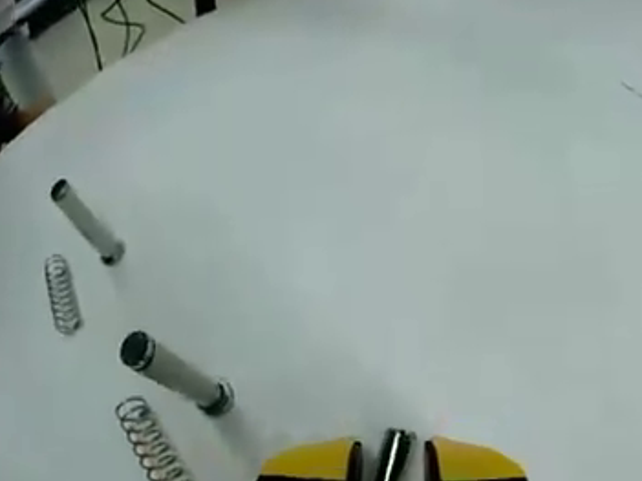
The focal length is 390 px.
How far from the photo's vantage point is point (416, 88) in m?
0.26

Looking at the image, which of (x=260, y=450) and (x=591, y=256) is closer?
(x=260, y=450)

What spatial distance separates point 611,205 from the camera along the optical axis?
0.17m

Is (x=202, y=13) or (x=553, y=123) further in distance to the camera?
(x=202, y=13)

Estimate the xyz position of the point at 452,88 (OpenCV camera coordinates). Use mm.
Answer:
(90, -111, 252)

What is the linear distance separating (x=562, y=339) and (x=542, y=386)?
2.4cm

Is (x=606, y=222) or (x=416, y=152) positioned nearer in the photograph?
(x=606, y=222)

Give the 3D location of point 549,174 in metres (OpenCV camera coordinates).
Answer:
(0.127, -0.040, 0.190)

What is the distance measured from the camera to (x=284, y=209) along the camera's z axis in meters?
0.20

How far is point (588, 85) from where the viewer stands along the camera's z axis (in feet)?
0.81

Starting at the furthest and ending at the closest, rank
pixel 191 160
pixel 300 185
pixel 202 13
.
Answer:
1. pixel 202 13
2. pixel 191 160
3. pixel 300 185

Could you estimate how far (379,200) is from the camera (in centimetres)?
19.6

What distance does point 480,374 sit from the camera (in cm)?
13.4

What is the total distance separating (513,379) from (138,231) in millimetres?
212

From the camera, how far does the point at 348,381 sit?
14.2 centimetres

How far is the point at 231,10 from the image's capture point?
441 millimetres

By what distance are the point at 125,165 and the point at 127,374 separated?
0.16 m

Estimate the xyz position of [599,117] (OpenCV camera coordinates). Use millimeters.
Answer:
(196, -96, 218)

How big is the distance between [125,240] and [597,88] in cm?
36.4

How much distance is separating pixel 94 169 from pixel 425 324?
0.27 m

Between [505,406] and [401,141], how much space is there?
0.16m

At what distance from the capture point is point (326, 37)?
333 mm

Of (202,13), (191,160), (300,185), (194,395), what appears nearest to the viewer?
(194,395)
